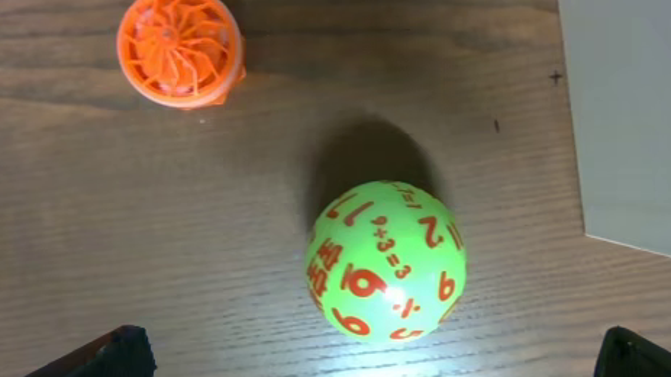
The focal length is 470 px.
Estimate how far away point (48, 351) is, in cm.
22.3
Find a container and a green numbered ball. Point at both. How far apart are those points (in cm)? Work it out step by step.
Container: at (652, 97), depth ≈ 17.1 cm
Green numbered ball: at (386, 263), depth ≈ 16.6 cm
Gap across the image ≈ 11.4 cm
Depth gap = 17.1 − 16.6 = 0.5 cm
Distance = √(gap across the image² + depth gap²) = √(11.4² + 0.5²) = 11.4 cm
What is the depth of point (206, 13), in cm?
20.0
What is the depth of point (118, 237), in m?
0.22
